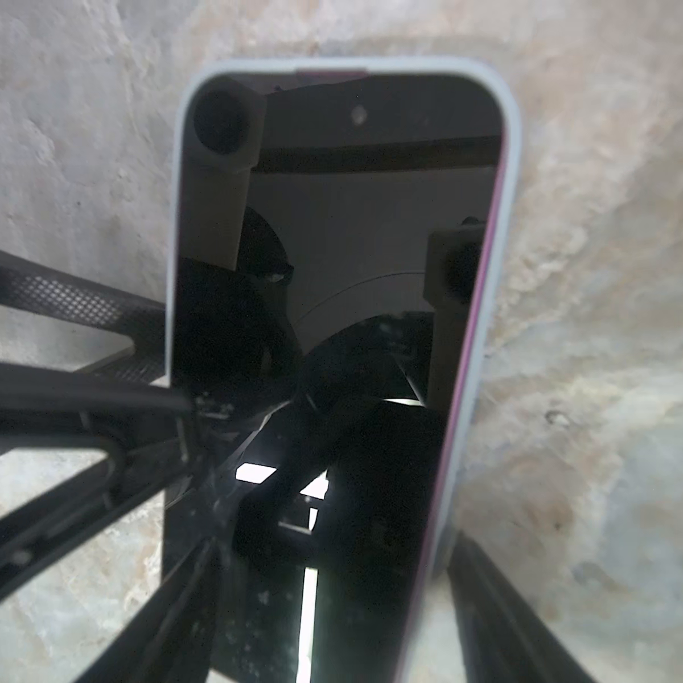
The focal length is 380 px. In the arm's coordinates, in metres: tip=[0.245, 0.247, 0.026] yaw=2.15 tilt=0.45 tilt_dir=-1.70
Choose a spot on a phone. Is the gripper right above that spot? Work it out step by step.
Phone: at (347, 164)
Going straight down, the gripper lands at: (344, 535)
Gap right in the image: about 0.001 m
Gap up in the image: about 0.088 m
Image right, in the arm's axes = (cos(yaw), sin(yaw)) = (cos(2.15), sin(2.15)) = (-0.547, 0.837)
Image up, in the arm's axes = (-sin(yaw), cos(yaw)) = (-0.837, -0.547)
Move = gap right * image right + gap up * image up = 0.001 * (-0.547, 0.837) + 0.088 * (-0.837, -0.547) = (-0.074, -0.047) m
New position = tip + move = (0.245, 0.247) + (-0.074, -0.047) = (0.171, 0.200) m
Length of the move = sqrt((-0.074)^2 + (-0.047)^2) = 0.088 m
Lined up (within 0.02 m)? 0.088 >= 0.02, so no
